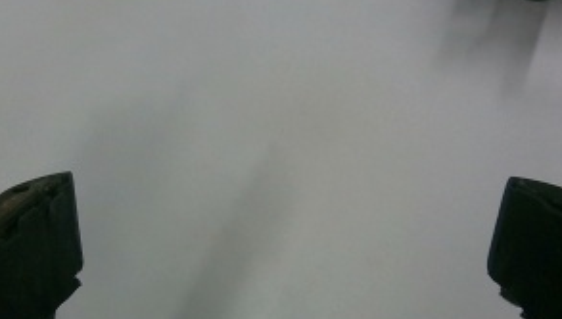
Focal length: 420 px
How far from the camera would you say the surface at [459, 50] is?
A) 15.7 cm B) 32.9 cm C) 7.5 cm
B)
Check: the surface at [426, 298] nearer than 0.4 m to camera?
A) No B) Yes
B)
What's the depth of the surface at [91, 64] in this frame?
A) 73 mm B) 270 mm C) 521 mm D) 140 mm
B)
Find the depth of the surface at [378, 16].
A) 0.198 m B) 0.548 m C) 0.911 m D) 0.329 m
D)
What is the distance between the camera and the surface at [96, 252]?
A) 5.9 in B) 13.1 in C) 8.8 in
C)
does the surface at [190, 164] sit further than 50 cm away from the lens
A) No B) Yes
A)
